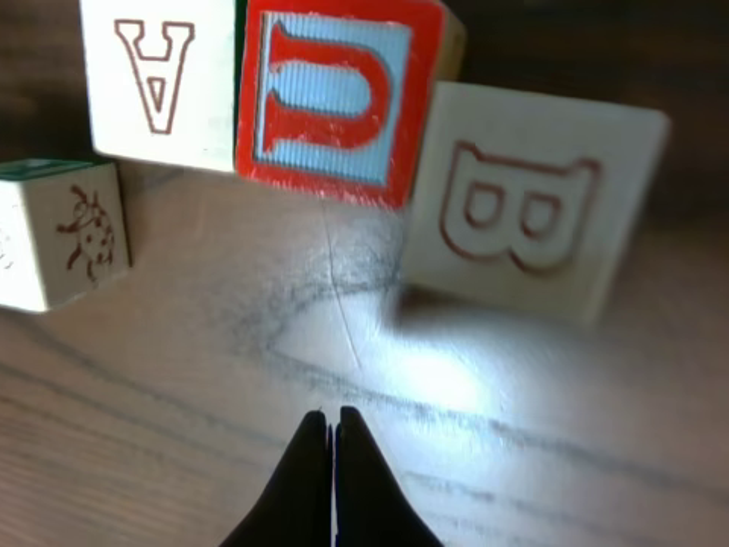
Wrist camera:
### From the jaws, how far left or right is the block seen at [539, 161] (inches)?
1.1 to the right

